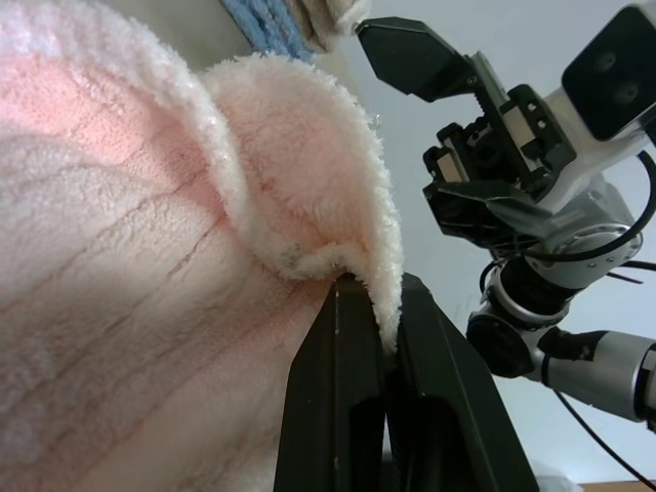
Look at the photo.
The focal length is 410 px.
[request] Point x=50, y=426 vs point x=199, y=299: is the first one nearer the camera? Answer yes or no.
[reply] yes
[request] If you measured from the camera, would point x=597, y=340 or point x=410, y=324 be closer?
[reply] point x=410, y=324
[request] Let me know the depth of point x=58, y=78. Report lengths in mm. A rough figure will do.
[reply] approximately 76 mm
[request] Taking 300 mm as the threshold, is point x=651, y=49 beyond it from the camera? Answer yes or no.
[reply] no
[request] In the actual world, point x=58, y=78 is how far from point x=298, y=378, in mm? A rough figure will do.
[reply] approximately 73 mm
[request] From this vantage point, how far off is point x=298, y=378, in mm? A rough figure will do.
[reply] approximately 65 mm
